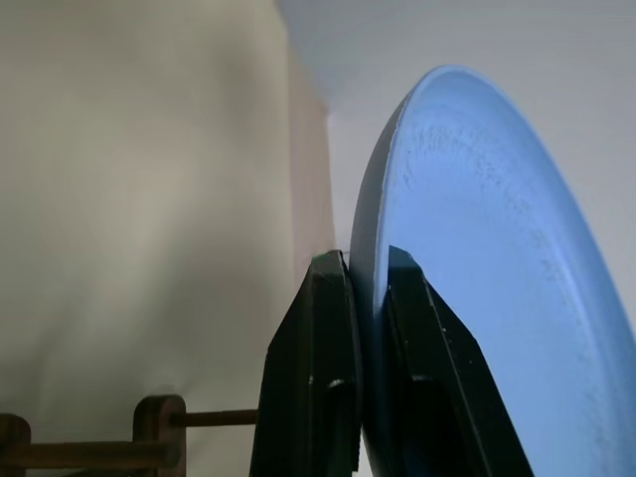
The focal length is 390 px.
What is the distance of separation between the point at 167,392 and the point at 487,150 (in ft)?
0.759

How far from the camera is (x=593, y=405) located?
18.7 cm

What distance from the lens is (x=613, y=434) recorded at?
0.586 feet

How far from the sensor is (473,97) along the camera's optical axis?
0.513 ft

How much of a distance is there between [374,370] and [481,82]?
134mm

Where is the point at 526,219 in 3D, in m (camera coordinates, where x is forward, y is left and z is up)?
(0.195, -0.107, 0.010)

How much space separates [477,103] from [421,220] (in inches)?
2.37

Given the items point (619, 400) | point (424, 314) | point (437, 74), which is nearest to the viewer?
point (424, 314)

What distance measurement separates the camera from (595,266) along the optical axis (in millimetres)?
207

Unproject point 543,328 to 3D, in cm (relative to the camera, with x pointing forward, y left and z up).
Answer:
(18.9, -11.2, -4.4)

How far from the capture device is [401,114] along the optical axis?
9.6cm

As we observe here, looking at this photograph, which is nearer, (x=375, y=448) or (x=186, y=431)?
(x=375, y=448)

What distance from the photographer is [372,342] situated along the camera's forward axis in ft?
0.228

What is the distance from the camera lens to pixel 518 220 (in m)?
0.190

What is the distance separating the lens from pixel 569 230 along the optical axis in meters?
0.207

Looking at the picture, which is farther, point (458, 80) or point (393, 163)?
point (458, 80)

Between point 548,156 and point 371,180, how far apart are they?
15.1 centimetres

